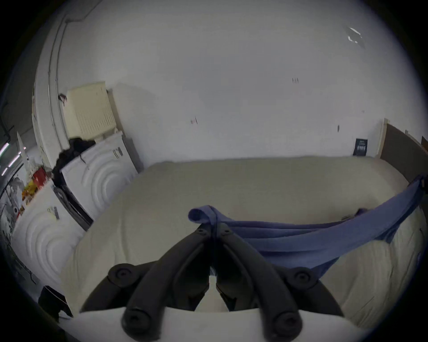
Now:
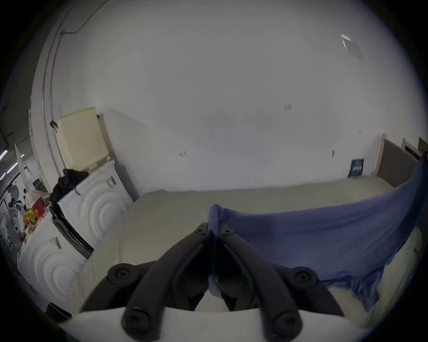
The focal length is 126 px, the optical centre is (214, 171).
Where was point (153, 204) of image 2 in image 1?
[160, 171]
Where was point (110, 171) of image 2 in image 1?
[117, 141]
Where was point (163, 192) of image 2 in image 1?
[170, 161]
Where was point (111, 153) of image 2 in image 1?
[119, 126]
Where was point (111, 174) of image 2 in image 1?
[118, 144]
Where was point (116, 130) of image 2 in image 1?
[126, 102]
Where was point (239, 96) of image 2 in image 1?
[249, 68]
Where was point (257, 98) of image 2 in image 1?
[266, 70]
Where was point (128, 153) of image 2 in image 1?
[136, 125]
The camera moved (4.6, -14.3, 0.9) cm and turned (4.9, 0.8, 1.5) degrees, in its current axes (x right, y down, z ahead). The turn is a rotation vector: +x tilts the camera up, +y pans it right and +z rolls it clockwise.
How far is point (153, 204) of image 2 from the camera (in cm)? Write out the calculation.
Same point in image 1: (160, 171)
Lens distortion: too large to triangulate
Depth: about 78.5 cm
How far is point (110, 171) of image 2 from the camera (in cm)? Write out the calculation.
Same point in image 1: (117, 141)
Lens distortion: too large to triangulate
Depth: about 76.4 cm
